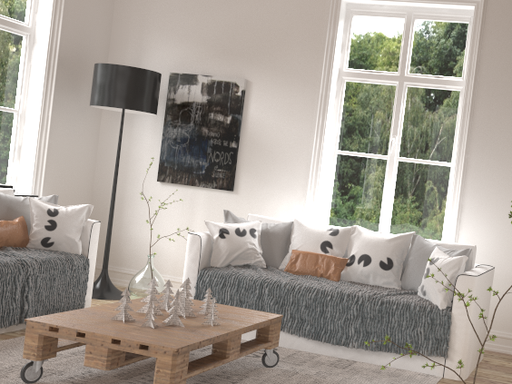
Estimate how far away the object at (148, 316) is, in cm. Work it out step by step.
Edges: (152, 301), (147, 327)
Actual size: about 12.5 cm
Apparent size = sqrt((152 - 147)^2 + (327 - 301)^2) = 26 px
Focal length: about 810 px
Distance from the camera = focal length * actual size / apparent size = 810 * 12.5 / 26 = 389.4 cm
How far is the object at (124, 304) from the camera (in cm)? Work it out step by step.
Edges: (125, 289), (125, 322)
Actual size: about 16.1 cm
Apparent size = 322 - 289 = 33 px
Distance from the camera = focal length * actual size / apparent size = 810 * 16.1 / 33 = 395.2 cm
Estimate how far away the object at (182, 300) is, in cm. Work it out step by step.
Edges: (186, 278), (193, 317)
Actual size: about 20.4 cm
Apparent size = sqrt((193 - 186)^2 + (317 - 278)^2) = 40 px
Distance from the camera = focal length * actual size / apparent size = 810 * 20.4 / 40 = 413.1 cm
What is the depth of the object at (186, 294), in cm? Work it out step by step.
Edges: (186, 278), (190, 315)
Actual size: about 20.2 cm
Apparent size = sqrt((190 - 186)^2 + (315 - 278)^2) = 37 px
Distance from the camera = focal length * actual size / apparent size = 810 * 20.2 / 37 = 442.2 cm
